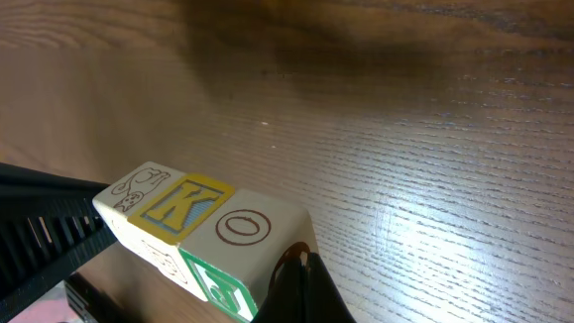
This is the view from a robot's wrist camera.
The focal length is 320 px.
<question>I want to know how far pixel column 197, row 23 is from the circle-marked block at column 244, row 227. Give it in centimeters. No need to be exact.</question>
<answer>20 centimeters</answer>
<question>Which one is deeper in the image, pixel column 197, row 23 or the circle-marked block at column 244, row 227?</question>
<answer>pixel column 197, row 23</answer>
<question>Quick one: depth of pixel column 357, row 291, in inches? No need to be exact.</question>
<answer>8 inches</answer>
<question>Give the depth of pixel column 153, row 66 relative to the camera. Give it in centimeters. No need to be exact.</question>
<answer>30 centimeters</answer>
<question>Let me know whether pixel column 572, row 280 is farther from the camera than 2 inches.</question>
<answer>yes</answer>
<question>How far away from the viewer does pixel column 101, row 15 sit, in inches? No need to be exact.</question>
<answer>13 inches</answer>
